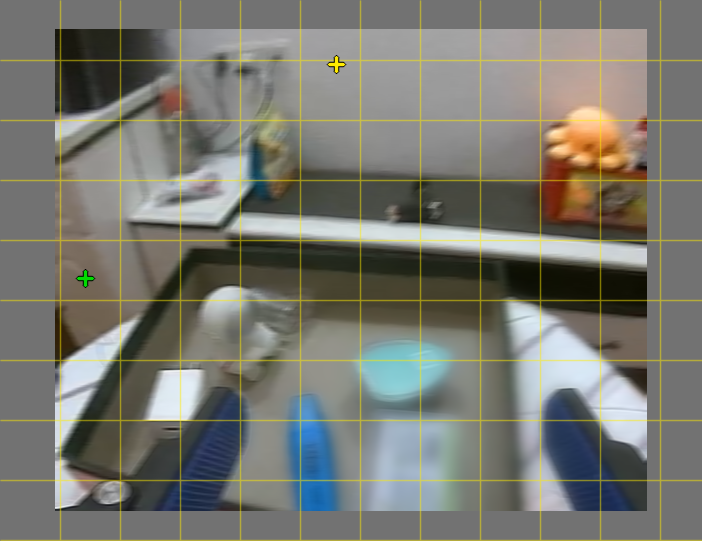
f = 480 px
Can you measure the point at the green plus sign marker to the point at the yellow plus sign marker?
Around 89.6 centimetres, point to point.
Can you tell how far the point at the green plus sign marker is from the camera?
116.6 centimetres.
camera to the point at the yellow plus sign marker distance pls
122.7 centimetres.
